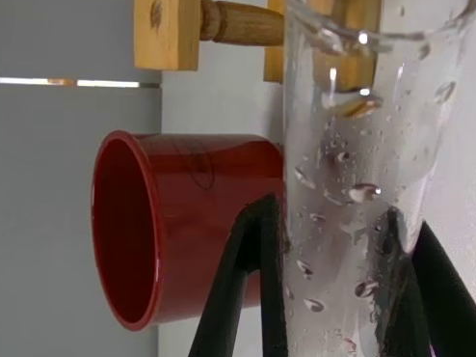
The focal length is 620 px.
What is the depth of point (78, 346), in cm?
45.4
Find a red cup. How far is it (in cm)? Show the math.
Pixel: (174, 182)
Opposite edges: (183, 319), (189, 135)
Span in the image = √((189 − 183)² + (319 − 135)²) = 184 px
Actual span ≈ 7.4 cm
Distance from the camera = focal length × actual span / span in the image = 620 × 7.4 / 184 = 24.9 cm
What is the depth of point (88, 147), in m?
0.422
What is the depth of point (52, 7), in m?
0.387
